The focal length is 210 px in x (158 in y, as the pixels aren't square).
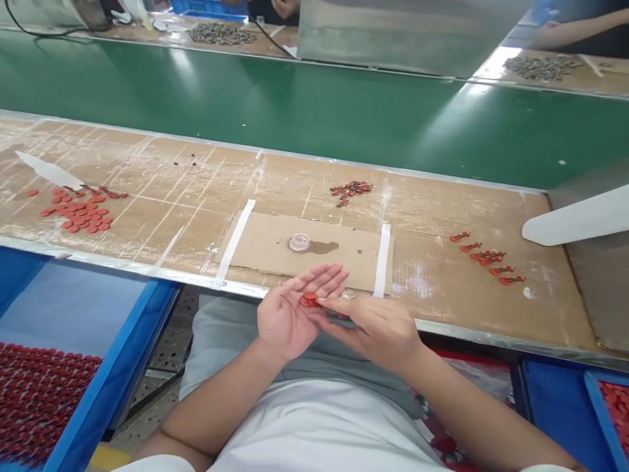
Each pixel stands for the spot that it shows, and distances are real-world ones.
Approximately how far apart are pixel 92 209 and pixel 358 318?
53.6 cm

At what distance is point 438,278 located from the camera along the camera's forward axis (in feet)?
1.286

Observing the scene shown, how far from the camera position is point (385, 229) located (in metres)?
0.424

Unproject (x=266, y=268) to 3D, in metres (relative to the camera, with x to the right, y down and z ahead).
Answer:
(-0.082, 0.073, 0.336)

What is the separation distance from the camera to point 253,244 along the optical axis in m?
0.353

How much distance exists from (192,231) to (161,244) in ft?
0.206

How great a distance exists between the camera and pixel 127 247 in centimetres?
32.4

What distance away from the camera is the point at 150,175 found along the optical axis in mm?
405

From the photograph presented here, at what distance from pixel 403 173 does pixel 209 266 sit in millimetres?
498

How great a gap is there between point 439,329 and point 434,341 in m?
0.703

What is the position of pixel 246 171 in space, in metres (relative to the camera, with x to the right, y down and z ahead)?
(-0.153, -0.189, 0.445)

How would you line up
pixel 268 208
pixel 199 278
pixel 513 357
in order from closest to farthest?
pixel 199 278 < pixel 268 208 < pixel 513 357

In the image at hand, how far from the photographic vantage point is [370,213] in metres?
0.438

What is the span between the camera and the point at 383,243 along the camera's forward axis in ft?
1.317

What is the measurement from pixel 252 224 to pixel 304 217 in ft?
0.339

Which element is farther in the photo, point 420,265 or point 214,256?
point 420,265

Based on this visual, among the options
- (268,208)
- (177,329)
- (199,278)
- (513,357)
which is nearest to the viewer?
(199,278)

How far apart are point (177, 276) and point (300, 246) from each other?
22.2 cm

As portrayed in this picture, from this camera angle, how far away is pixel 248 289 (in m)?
0.323

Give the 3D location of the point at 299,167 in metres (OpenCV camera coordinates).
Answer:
(-0.036, -0.206, 0.473)

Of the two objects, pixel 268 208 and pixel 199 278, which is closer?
pixel 199 278

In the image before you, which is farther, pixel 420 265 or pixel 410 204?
pixel 410 204

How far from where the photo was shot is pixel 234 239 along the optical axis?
0.353 m
